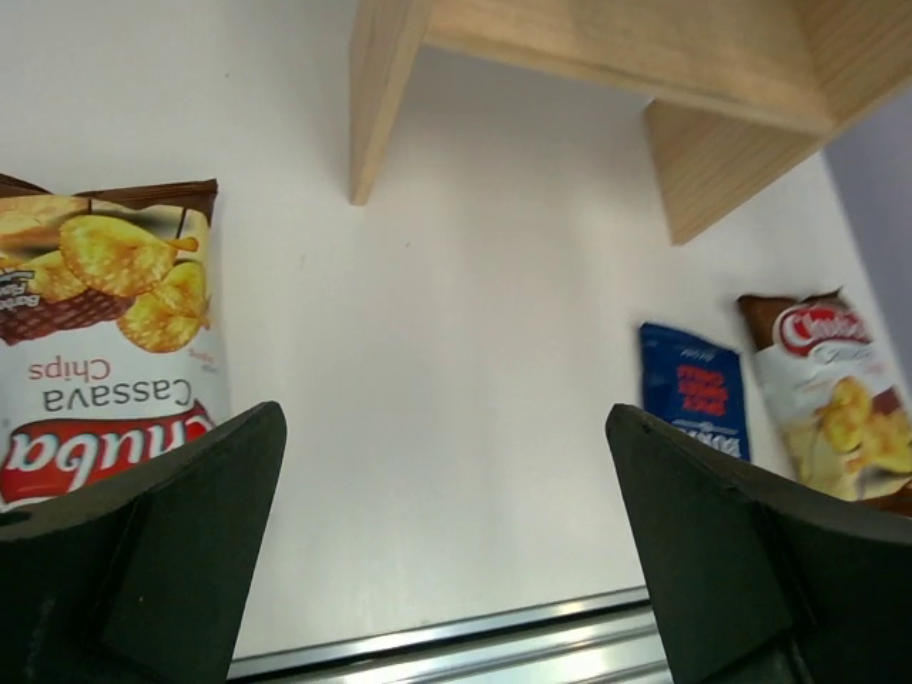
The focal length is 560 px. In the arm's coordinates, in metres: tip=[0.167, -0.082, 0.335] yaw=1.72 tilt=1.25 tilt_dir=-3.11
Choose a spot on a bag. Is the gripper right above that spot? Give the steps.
Bag: at (111, 374)
Where the gripper would land: (310, 510)
Error right in the picture ≈ -0.142 m
Error up in the picture ≈ 0.073 m
Picture right, in the arm's axes = (cos(yaw), sin(yaw)) = (cos(1.72), sin(1.72)) = (-0.149, 0.989)
Picture up, in the arm's axes = (-sin(yaw), cos(yaw)) = (-0.989, -0.149)
Move = error right × picture right + error up × picture up = -0.142 × (-0.149, 0.989) + 0.073 × (-0.989, -0.149) = (-0.051, -0.151) m
New position = tip + move = (0.167, -0.082) + (-0.051, -0.151) = (0.116, -0.233) m
Distance to move = √((-0.051)² + (-0.151)²) = 0.159 m
Lined up (within 0.02 m)? 0.159 ≥ 0.02, so no
